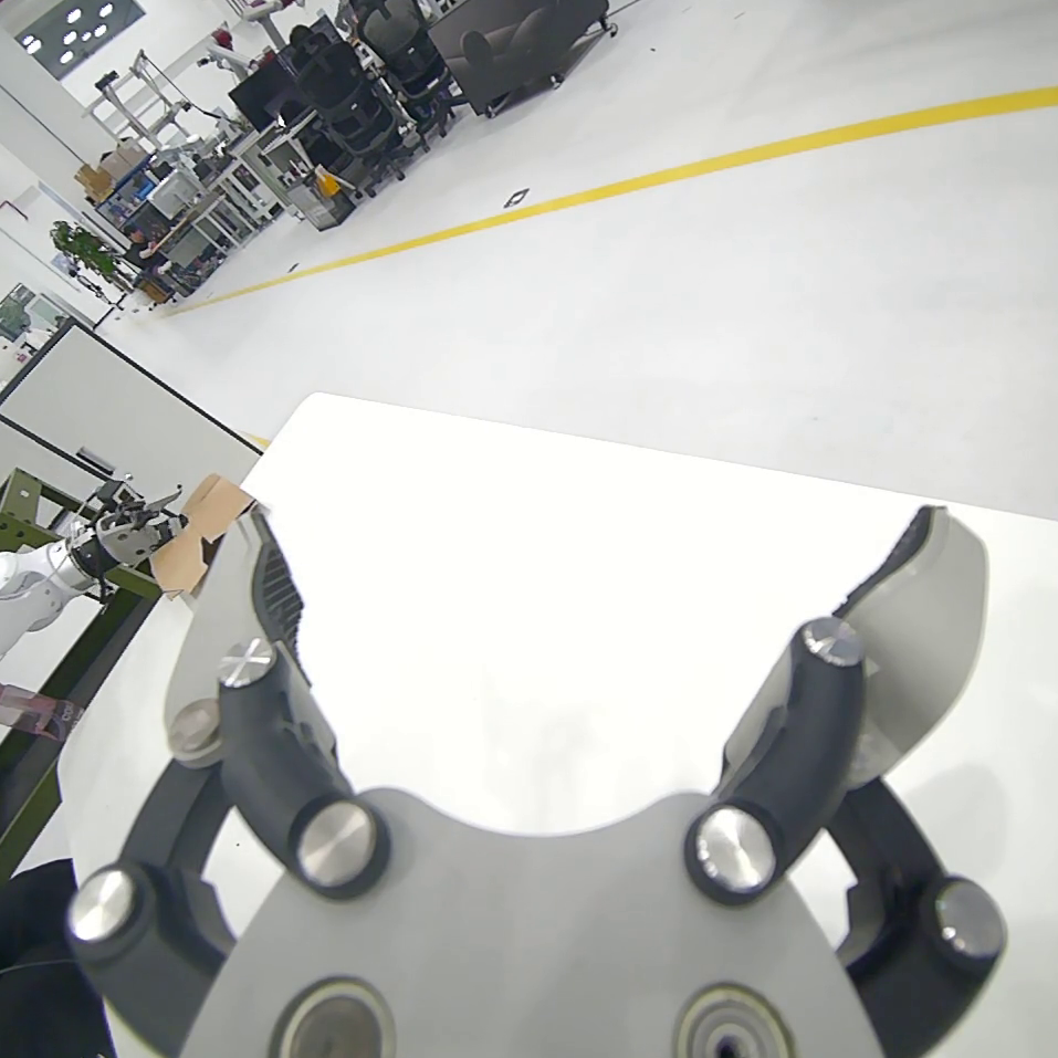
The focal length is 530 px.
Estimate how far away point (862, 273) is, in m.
1.186
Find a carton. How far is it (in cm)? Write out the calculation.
Location: (202, 507)
Edge pixels: (162, 589), (232, 483)
Span in pixels = sqrt((232 - 162)^2 + (589 - 483)^2) = 127 px
Physical span ≈ 15.9 cm
Distance = focal length * physical span / span in pixels = 530 * 15.9 / 127 = 66.4 cm
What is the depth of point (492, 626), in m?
0.373
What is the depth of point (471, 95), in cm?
290.0
